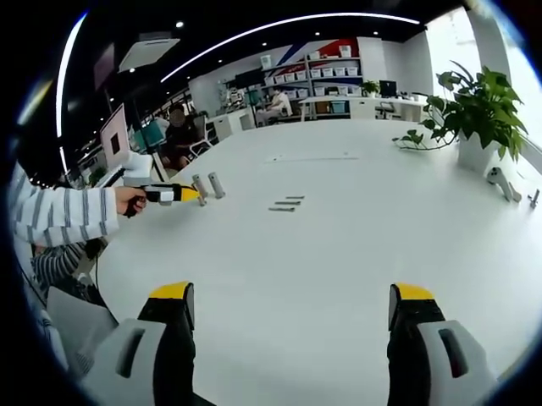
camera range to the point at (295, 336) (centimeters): 15.8
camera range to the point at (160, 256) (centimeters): 29.4
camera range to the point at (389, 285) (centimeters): 17.8
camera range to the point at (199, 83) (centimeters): 456.7
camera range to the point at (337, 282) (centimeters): 20.3
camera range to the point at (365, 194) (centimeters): 33.0
